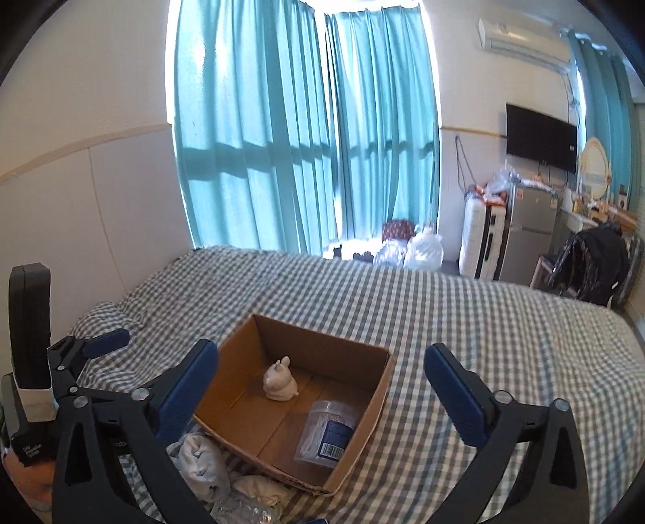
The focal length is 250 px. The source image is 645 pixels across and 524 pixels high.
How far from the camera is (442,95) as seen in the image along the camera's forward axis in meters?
1.452

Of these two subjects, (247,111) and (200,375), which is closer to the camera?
(200,375)

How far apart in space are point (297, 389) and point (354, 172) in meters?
2.107

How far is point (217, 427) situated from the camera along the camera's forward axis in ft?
0.998

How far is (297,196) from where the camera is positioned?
5.200 feet

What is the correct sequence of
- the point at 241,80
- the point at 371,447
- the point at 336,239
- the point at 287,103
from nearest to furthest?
the point at 371,447, the point at 241,80, the point at 287,103, the point at 336,239

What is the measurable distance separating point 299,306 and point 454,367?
1.510 ft

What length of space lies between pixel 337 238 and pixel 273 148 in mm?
1248

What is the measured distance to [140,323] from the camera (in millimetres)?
509

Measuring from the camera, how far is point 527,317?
37.1cm

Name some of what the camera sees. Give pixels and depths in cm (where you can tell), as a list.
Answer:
- open cardboard box [375,394]
- clear plastic jar [327,433]
- white bunny figurine [279,381]: 32.1 cm

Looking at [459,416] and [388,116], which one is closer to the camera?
[459,416]

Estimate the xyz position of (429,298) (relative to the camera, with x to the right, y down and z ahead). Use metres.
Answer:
(0.223, 0.058, 0.480)

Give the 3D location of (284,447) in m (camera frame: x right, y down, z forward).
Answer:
(-0.052, 0.244, 0.278)

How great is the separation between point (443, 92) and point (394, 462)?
2.234m

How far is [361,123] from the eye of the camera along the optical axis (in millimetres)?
1914

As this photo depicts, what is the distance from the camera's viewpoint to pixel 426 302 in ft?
1.553

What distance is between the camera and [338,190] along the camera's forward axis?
2222 millimetres
